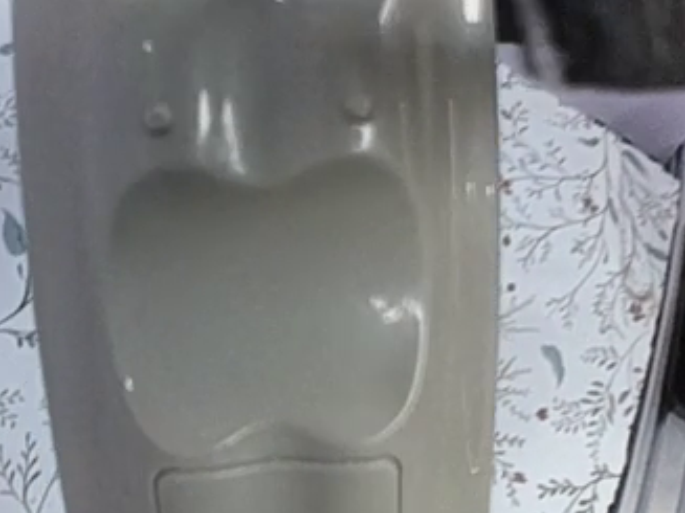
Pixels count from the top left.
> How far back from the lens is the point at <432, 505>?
6.2 cm
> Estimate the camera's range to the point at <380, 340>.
5.8 cm
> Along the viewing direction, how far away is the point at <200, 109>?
5.2 cm
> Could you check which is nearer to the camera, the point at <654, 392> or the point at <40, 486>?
the point at <40, 486>
